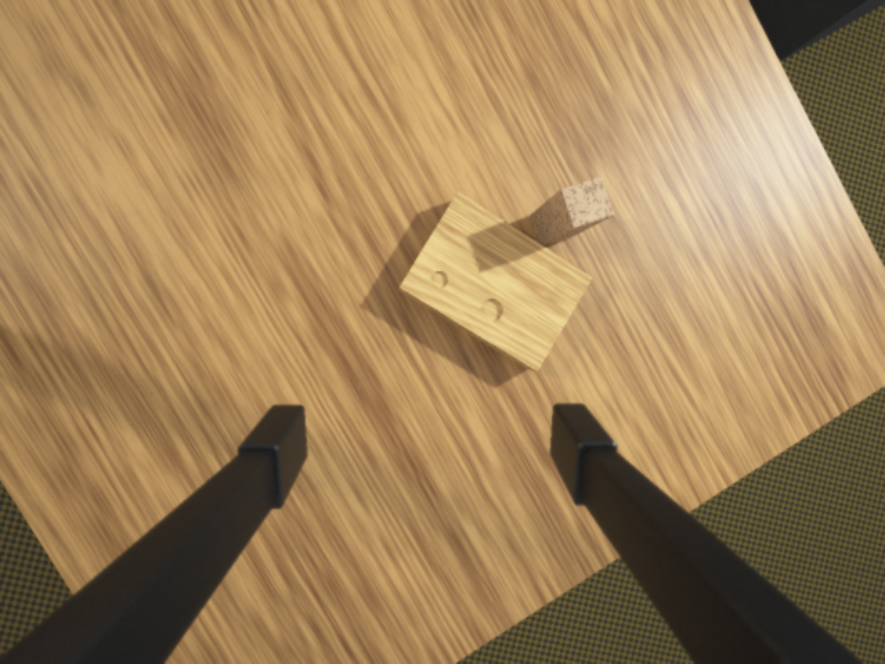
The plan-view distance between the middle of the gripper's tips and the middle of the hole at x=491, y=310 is 8.8 centimeters.
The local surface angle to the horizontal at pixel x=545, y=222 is 90°.
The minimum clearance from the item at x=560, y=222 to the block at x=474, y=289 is 0.6 centimeters.
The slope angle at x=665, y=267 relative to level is 0°.
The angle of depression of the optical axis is 84°.
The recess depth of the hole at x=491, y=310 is 0.4 centimeters.
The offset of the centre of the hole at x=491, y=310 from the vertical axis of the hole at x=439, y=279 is 5.2 centimeters.
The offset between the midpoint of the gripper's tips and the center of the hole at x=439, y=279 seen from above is 7.8 centimeters.
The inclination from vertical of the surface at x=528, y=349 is 90°.
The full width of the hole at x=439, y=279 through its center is 1.5 centimeters.
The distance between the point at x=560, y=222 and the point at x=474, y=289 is 8.8 centimeters.
